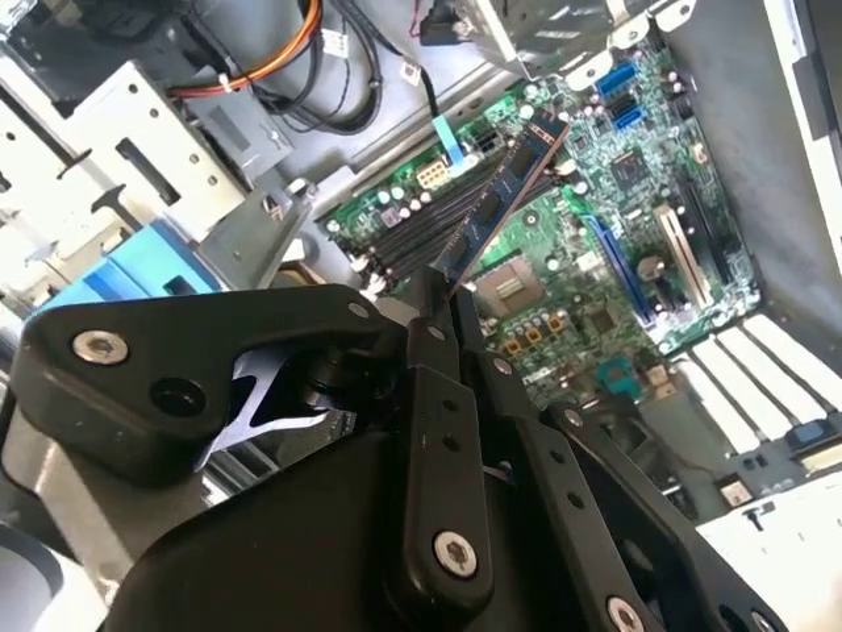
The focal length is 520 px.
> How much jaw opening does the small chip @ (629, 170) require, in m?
Something like 0.021 m.
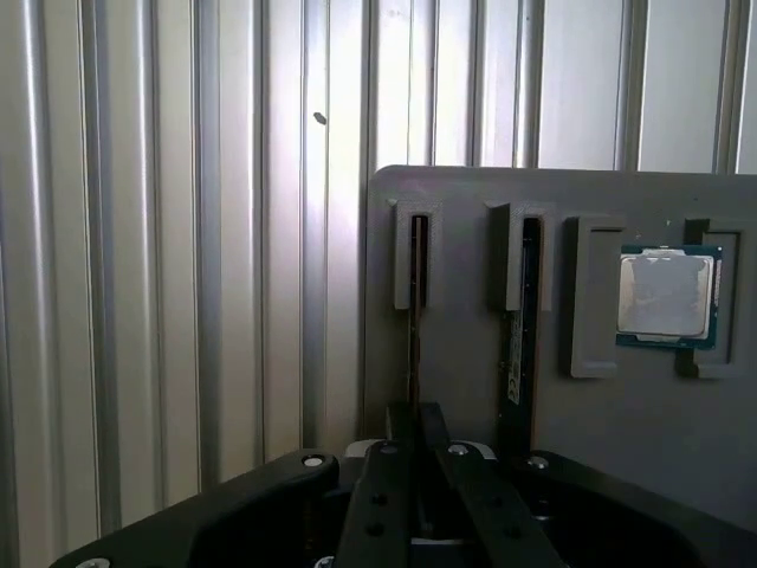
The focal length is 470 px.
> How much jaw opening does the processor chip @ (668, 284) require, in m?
Something like 0.033 m.
